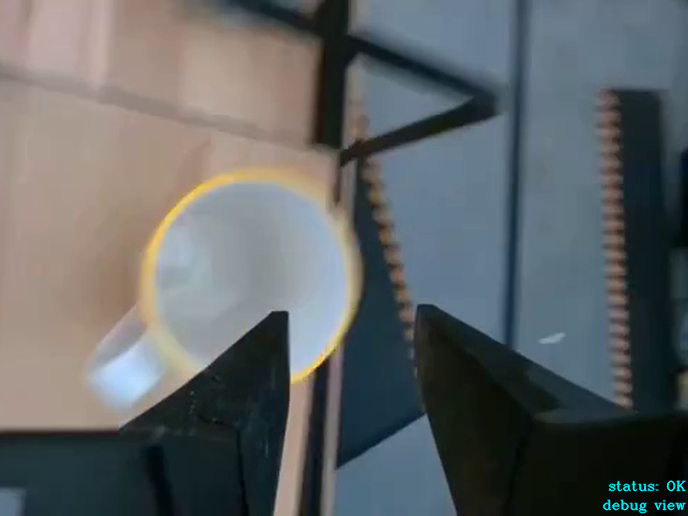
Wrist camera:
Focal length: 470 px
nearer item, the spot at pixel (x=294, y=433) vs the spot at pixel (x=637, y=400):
The spot at pixel (x=294, y=433).
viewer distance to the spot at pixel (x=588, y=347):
1.98 m.
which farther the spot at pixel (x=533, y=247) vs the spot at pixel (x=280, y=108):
The spot at pixel (x=533, y=247).
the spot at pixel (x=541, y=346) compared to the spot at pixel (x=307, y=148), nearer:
The spot at pixel (x=307, y=148).
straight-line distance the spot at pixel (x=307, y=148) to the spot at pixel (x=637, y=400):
2.34 m.
